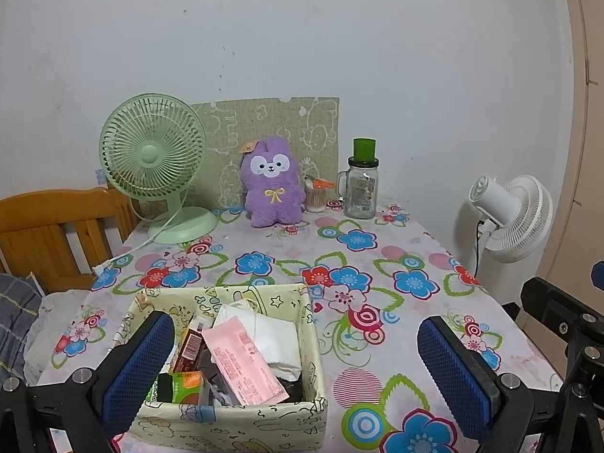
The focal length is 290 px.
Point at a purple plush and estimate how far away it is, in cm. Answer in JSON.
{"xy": [268, 169], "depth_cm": 66.3}
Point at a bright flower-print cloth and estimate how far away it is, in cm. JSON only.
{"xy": [395, 451], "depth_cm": 21.4}
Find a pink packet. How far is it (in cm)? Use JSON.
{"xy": [239, 360], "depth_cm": 23.6}
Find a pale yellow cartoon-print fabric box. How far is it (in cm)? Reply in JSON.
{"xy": [268, 429], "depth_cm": 19.3}
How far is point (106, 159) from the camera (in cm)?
47.8
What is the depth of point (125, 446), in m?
0.21
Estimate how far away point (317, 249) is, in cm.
57.4
